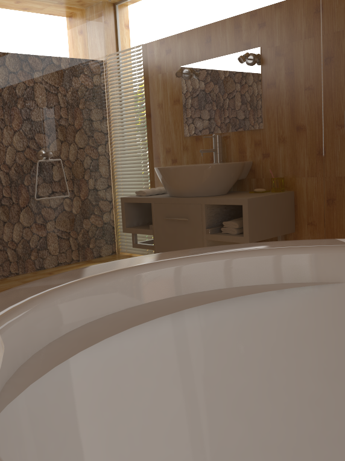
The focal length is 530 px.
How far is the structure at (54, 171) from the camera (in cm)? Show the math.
Edge pixels: (49, 150), (49, 199)
True size ~ 39.1 cm
Size in the image = 199 - 150 = 49 px
Distance = focal length * true size / size in the image = 530 * 39.1 / 49 = 422.9 cm
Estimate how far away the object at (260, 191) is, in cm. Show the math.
Edge pixels: (252, 191), (267, 191)
True size ~ 9.6 cm
Size in the image = 267 - 252 = 15 px
Distance = focal length * true size / size in the image = 530 * 9.6 / 15 = 339.2 cm
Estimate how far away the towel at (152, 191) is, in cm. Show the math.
Edge pixels: (135, 194), (165, 189)
True size ~ 23.1 cm
Size in the image = sqrt((165 - 135)**2 + (194 - 189)**2) = 30 px
Distance = focal length * true size / size in the image = 530 * 23.1 / 30 = 408.1 cm
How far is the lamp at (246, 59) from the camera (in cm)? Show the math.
Edge pixels: (237, 58), (258, 61)
True size ~ 13.9 cm
Size in the image = sqrt((258 - 237)**2 + (61 - 58)**2) = 21 px
Distance = focal length * true size / size in the image = 530 * 13.9 / 21 = 350.8 cm
